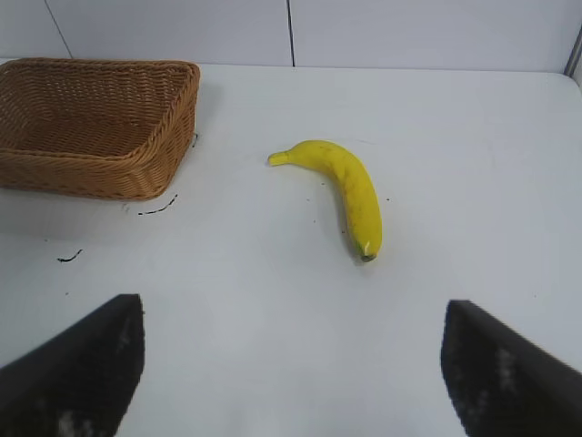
Prompt: i need the depth for the spot at pixel column 247, row 106
In inches, please.
Response: 25.6 inches

Prompt: The spot at pixel column 247, row 106 and the spot at pixel column 325, row 410: distance? In inches, please.
Response: 16.8 inches

Prompt: Can you tell if the spot at pixel column 372, row 372 is closer to the camera than the spot at pixel column 496, row 69?
Response: yep

Prompt: What's the camera's distance to the spot at pixel column 325, row 410? In inches, please.
Response: 13.8 inches

Prompt: How far from the camera would you say the spot at pixel column 31, row 245 is? In inches, please.
Response: 19.2 inches

Prompt: is the spot at pixel column 60, row 123 more distant from the lens than the spot at pixel column 318, row 182
Response: yep

Prompt: The spot at pixel column 60, row 123 is how far from the spot at pixel column 496, row 69? In inches, please.
Response: 24.2 inches

